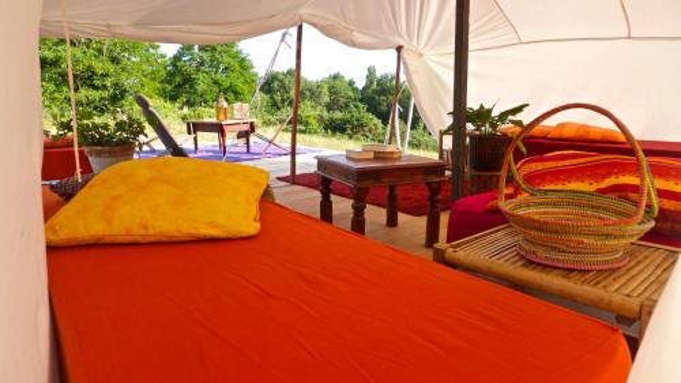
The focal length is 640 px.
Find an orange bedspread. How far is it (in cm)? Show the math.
Pixel: (309, 314)
Endpoints: (52, 297), (624, 342)
Apparent size = sqrt((624 - 52)**2 + (342 - 297)**2) = 574 px
Real size ~ 111.2 cm
Distance from the camera = focal length * real size / apparent size = 640 * 111.2 / 574 = 124.0 cm
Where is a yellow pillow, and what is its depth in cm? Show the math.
Pixel: (162, 203)
Endpoints: (45, 225), (263, 190)
Apparent size = sqrt((263 - 45)**2 + (225 - 190)**2) = 221 px
Real size ~ 56.9 cm
Distance from the camera = focal length * real size / apparent size = 640 * 56.9 / 221 = 164.8 cm
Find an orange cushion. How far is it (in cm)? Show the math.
Pixel: (584, 132)
Endpoints: (550, 131), (624, 136)
Apparent size = sqrt((624 - 550)**2 + (136 - 131)**2) = 74 px
Real size ~ 34.7 cm
Distance from the camera = focal length * real size / apparent size = 640 * 34.7 / 74 = 300.1 cm
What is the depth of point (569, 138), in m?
3.010
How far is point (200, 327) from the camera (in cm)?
120.6
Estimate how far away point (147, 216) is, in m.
1.590
